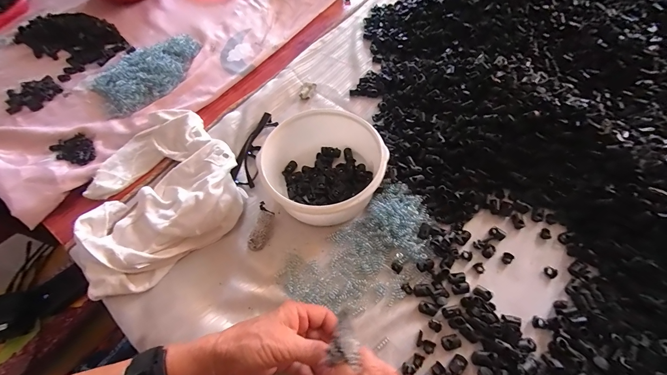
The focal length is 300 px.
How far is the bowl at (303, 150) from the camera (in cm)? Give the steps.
Endpoints: (257, 161), (388, 161)
Physical span ≈ 17.9 cm
Apparent span = 388 − 257 = 131 px
Depth = focal length × physical span ÷ apparent span = 300 × 17.9 ÷ 131 = 41.0 cm
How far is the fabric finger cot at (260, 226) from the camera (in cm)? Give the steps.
Endpoints: (264, 201), (250, 249)
Physical span ≈ 6.8 cm
Apparent span = √((264 − 250)² + (249 − 201)²) = 50 px
Depth = focal length × physical span ÷ apparent span = 300 × 6.8 ÷ 50 = 40.8 cm
